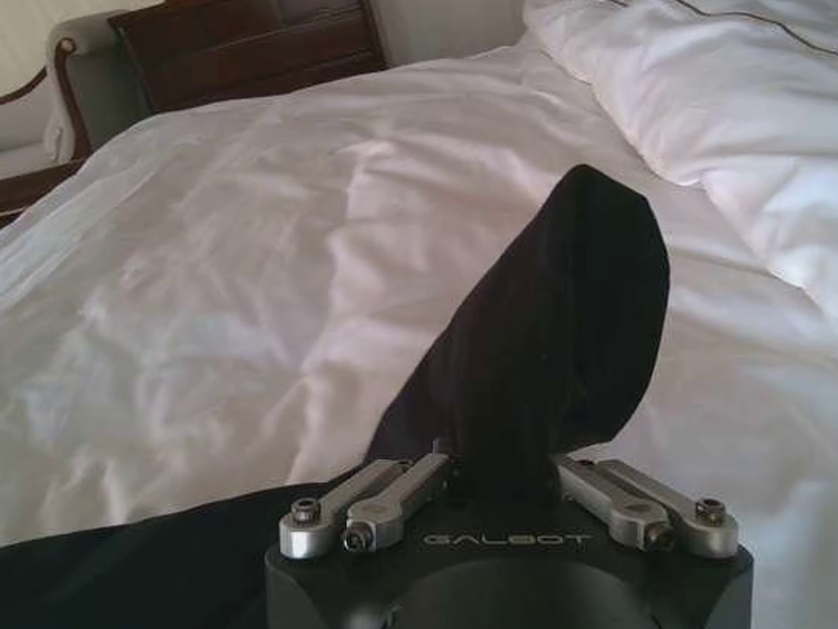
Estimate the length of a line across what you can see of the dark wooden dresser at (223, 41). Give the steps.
Physical size ≈ 114.3 cm
Endpoints: (134, 63), (370, 6)
Apparent size = √((370 - 134)² + (63 - 6)²) = 243 px
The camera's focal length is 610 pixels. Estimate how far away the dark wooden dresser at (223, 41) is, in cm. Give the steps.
Distance from the camera = focal length · physical size / apparent size = 610 · 114.3 / 243 = 286.9 cm
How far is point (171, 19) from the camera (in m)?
2.714
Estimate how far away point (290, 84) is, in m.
2.873
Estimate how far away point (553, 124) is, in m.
0.826
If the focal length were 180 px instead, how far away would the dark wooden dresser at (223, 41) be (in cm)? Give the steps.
Distance from the camera = focal length · physical size / apparent size = 180 · 114.3 / 243 = 84.7 cm
